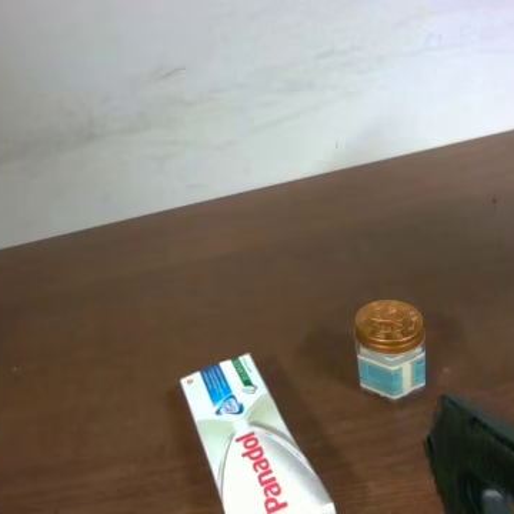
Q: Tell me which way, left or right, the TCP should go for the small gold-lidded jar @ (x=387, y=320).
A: Right
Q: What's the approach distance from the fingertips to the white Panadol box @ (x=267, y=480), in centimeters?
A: About 9.0 centimeters
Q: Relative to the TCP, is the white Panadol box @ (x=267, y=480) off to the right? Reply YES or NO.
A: YES
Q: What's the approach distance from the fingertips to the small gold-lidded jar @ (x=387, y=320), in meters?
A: About 0.163 meters
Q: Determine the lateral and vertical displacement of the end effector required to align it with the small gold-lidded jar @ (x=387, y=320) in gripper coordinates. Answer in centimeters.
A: 10.7 centimeters to the right / 8.4 centimeters down
